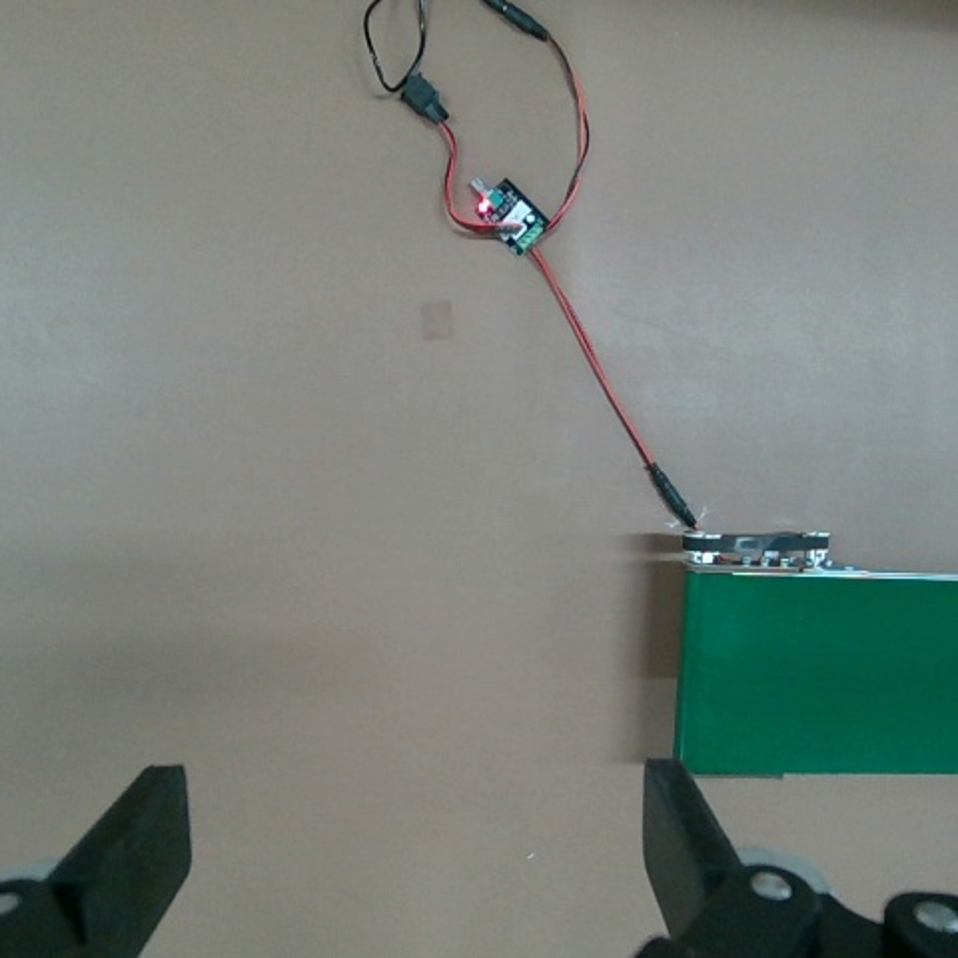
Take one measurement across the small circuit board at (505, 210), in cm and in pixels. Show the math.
Physical span ≈ 6.5 cm
Endpoints: (475, 179), (535, 240)
Span in the image = √((535 − 475)² + (240 − 179)²) = 86 px
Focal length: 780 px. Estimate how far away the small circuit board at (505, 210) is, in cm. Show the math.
Depth = focal length × physical span ÷ span in the image = 780 × 6.5 ÷ 86 = 59.0 cm
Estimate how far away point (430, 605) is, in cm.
61.1
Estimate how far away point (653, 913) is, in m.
0.64
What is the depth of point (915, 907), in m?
0.10
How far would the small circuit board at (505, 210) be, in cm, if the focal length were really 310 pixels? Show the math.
Depth = focal length × physical span ÷ span in the image = 310 × 6.5 ÷ 86 = 23.4 cm
